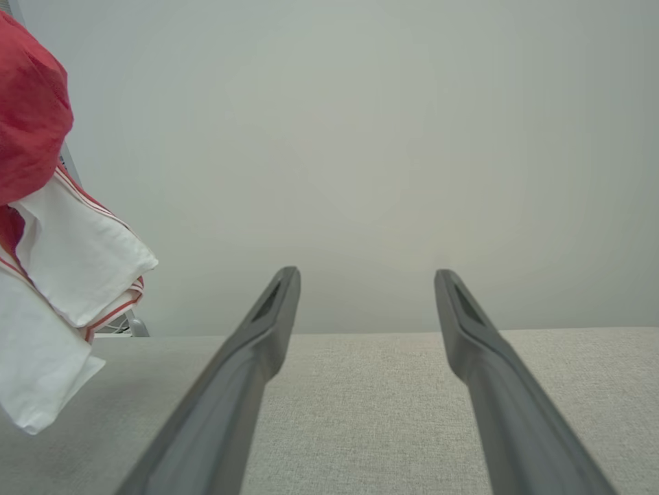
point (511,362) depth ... 7.0cm.
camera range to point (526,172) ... 49.3cm.
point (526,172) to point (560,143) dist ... 6.0cm.
